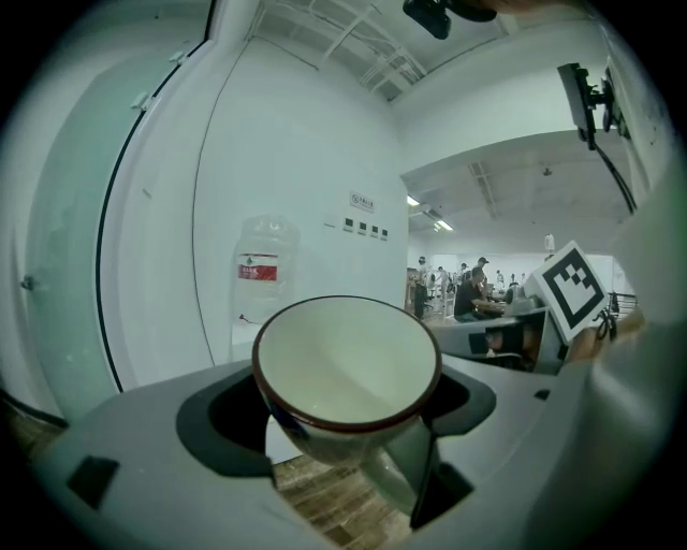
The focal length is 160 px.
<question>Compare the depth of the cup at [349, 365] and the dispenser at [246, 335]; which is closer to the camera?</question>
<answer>cup</answer>
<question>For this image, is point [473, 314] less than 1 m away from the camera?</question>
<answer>Nope</answer>
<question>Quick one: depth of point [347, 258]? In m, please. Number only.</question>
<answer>1.109</answer>
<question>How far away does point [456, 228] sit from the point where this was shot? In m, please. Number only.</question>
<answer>5.354</answer>
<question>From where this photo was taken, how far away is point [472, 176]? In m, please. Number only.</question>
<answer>2.688</answer>
